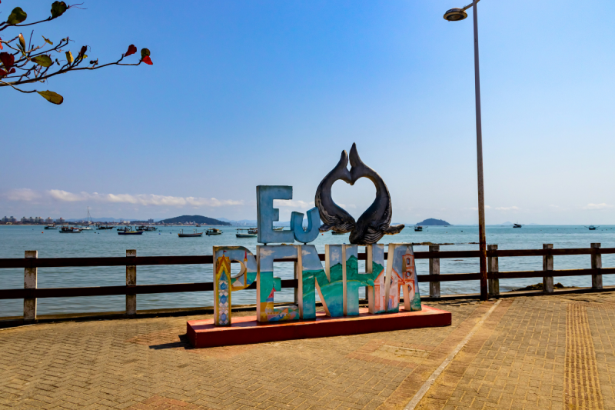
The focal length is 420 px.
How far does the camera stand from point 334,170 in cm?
902

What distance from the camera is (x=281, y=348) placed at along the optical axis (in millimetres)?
6918

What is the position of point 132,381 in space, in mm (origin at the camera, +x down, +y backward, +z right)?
(2204, -5301, -2190)

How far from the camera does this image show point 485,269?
11609 millimetres

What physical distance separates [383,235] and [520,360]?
396cm

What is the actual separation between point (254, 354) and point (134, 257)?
407 centimetres

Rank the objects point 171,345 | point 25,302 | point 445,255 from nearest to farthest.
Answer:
point 171,345, point 25,302, point 445,255

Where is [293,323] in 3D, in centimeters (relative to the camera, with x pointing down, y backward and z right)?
(216, -773, -26)

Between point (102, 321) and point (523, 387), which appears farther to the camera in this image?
point (102, 321)

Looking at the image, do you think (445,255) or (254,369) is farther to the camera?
(445,255)

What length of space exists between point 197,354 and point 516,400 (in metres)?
4.42

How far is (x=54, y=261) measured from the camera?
876 cm

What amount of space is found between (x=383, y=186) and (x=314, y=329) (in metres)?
3.55

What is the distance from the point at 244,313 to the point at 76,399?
517 cm

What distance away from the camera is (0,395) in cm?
483

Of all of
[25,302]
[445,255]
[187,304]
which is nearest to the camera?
[25,302]

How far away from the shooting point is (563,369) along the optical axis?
5.72m

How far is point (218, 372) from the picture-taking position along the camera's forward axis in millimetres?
5637

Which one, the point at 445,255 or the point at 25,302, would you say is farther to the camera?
the point at 445,255

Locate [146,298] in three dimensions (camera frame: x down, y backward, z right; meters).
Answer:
(3.82, -17.23, -6.56)

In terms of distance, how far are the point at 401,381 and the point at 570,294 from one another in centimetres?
978

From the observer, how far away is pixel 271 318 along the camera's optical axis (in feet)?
25.5

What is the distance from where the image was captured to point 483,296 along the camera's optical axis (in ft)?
37.8
